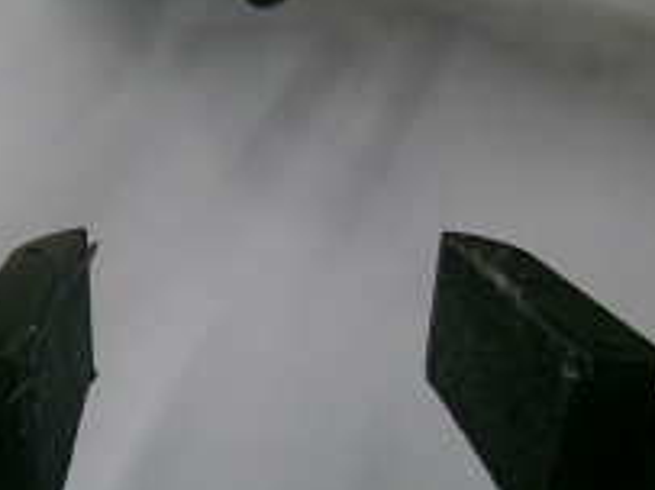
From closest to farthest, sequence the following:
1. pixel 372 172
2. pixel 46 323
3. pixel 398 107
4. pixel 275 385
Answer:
pixel 46 323
pixel 275 385
pixel 372 172
pixel 398 107

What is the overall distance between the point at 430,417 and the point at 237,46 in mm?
150

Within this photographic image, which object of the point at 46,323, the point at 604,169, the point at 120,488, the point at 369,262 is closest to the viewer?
the point at 46,323

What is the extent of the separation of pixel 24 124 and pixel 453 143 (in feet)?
0.52

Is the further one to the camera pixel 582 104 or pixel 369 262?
pixel 582 104

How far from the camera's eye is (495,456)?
3.69 inches

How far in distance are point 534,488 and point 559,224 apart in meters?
0.21

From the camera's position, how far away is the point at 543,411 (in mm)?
83

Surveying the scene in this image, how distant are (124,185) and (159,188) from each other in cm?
1.1

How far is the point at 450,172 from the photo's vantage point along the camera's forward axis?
0.27 meters

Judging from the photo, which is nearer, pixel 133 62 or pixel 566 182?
pixel 133 62

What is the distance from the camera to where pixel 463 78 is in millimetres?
300

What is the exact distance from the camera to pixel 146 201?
21.5 centimetres

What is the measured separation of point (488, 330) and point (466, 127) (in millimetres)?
201

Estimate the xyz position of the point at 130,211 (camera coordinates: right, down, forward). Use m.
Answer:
(-0.061, -0.011, 0.211)

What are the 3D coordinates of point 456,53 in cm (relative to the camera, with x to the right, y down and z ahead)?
(5.1, -7.9, 30.7)

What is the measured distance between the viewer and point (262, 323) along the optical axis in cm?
21.0

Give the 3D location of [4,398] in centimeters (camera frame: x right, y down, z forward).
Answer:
(-3.3, 1.6, 6.7)

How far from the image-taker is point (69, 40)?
0.773 feet

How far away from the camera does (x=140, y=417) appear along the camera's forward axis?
0.593ft

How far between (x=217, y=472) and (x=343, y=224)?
9.5 cm

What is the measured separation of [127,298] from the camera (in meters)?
0.20

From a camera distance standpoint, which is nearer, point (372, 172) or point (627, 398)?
point (627, 398)
